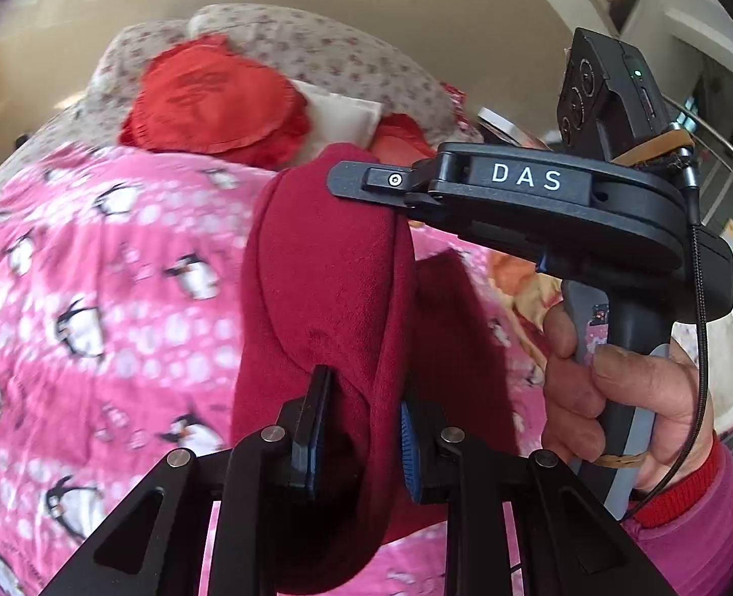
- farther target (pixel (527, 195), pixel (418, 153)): pixel (418, 153)
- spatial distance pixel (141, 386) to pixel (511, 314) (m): 0.558
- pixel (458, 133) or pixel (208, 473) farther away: pixel (458, 133)
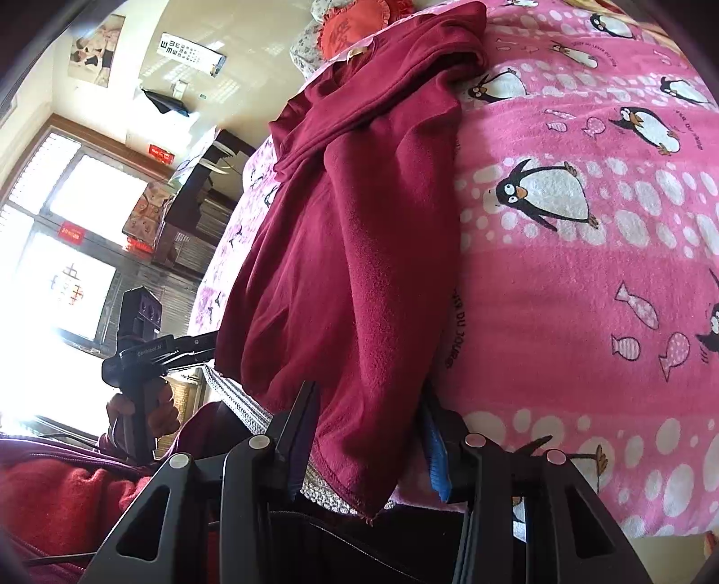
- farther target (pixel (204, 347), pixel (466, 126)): pixel (204, 347)
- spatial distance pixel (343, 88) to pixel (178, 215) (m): 1.501
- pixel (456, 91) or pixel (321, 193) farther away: pixel (321, 193)
